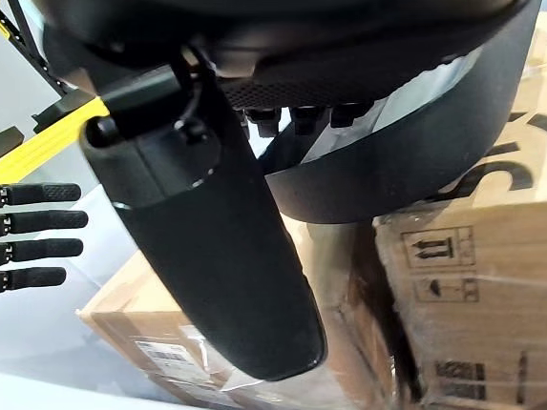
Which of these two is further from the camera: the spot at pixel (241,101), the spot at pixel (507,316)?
The spot at pixel (507,316)
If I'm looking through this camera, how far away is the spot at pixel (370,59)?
5.5 cm
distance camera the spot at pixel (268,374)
8.1 cm
